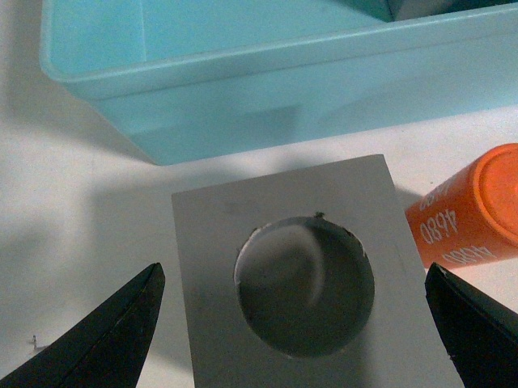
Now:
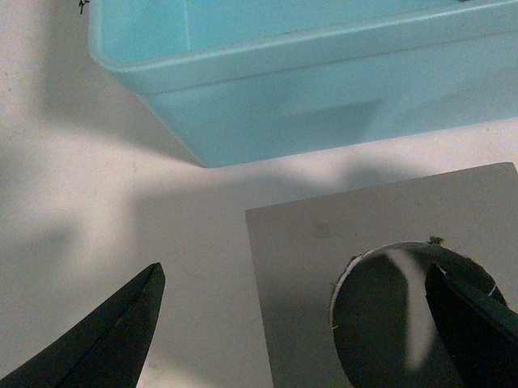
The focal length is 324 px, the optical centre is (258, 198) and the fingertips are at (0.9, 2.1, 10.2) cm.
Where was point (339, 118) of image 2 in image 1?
[267, 120]
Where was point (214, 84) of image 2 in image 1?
[151, 91]
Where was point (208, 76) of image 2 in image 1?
[144, 85]
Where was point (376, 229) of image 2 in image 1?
[274, 206]
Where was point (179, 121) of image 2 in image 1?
[125, 124]
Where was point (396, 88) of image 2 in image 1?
[312, 95]
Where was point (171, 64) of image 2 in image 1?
[109, 76]
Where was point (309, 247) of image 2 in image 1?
[221, 222]
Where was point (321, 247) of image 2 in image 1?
[231, 222]
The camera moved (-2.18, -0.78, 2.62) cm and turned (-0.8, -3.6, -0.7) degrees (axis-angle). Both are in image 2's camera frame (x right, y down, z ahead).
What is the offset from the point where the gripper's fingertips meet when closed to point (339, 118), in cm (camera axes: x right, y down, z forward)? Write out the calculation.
In image 1: (267, 120)
Lens distortion: small
Corrected for the turn = (267, 120) rotated by (0.8, 3.6, 0.7) degrees = (288, 115)
Parallax in x = 288 - 339 = -51 px
Pixels from centre = 288 - 258 = 30 px
Depth = (focal length * move right - pixels from centre * move ahead) / parallax = (324 * (-2.18) - 30 * 2.62) / (-51) = (-706.32 - 78.6) / (-51) = -784.92 / (-51) = 15.4 cm
Right of the camera = (x - centre x) * depth / focal length = (339 - 258) * 15.4 / 324 = 3.9 cm
Down from the camera = (y - centre y) * depth / focal length = (118 - 198) * 15.4 / 324 = -3.8 cm
From the fingertips = (right, down, depth) - fingertips = (3.9, -3.8, 15.4) - (0.9, 2.1, 10.2) = (3.0, -5.9, 5.2) cm
Would closing now pinch that exact spot? no
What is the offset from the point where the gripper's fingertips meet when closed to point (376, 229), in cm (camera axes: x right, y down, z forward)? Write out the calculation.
In image 1: (274, 206)
Lens distortion: small
Corrected for the turn = (274, 206) rotated by (0.8, 3.6, 0.7) degrees = (294, 202)
Parallax in x = 294 - 376 = -82 px
Pixels from centre = 294 - 258 = 36 px
Depth = (focal length * move right - pixels from centre * move ahead) / parallax = (324 * (-2.18) - 36 * 2.62) / (-82) = (-706.32 - 94.32) / (-82) = -800.64 / (-82) = 9.8 cm
Right of the camera = (x - centre x) * depth / focal length = (376 - 258) * 9.8 / 324 = 3.6 cm
Down from the camera = (y - centre y) * depth / focal length = (229 - 198) * 9.8 / 324 = 0.9 cm
From the fingertips = (right, down, depth) - fingertips = (3.6, 0.9, 9.8) - (0.9, 2.1, 10.2) = (2.7, -1.2, -0.4) cm
Would closing now pinch that exact spot? maybe
